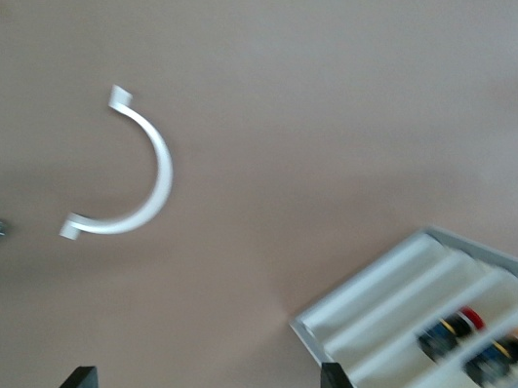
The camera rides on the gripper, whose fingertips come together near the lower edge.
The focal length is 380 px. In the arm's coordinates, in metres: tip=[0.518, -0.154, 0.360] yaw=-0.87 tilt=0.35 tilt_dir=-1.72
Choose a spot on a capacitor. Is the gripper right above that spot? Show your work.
Capacitor: at (441, 337)
Where the gripper would land: (162, 188)
Error right in the picture ≈ 0.320 m
Error up in the picture ≈ -0.178 m
Picture right, in the arm's axes = (cos(yaw), sin(yaw)) = (cos(-0.87), sin(-0.87)) = (0.645, -0.764)
Picture up, in the arm's axes = (-sin(yaw), cos(yaw)) = (0.764, 0.645)
Move = error right · picture right + error up · picture up = 0.320 · (0.645, -0.764) + (-0.178) · (0.764, 0.645) = (0.070, -0.359) m
Target = tip + move = (0.518, -0.154) + (0.070, -0.359) = (0.588, -0.513) m
Length of the move = √(0.070² + (-0.359)²) = 0.366 m
Lined up (within 0.02 m)? 0.366 ≥ 0.02, so no
